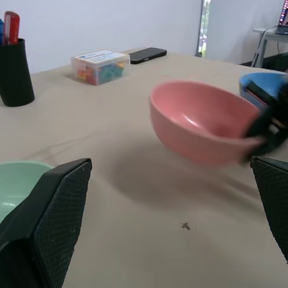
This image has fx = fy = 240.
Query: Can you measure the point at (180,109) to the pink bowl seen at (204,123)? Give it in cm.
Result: About 3.9 centimeters.
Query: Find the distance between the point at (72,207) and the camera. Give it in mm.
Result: About 79 millimeters.
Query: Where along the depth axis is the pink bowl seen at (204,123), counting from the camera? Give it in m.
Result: About 0.327 meters.
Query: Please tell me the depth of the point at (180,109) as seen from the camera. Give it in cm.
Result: About 32.1 centimeters.
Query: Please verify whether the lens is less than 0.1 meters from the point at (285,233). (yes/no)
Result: Yes.
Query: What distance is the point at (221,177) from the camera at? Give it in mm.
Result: About 299 millimeters.
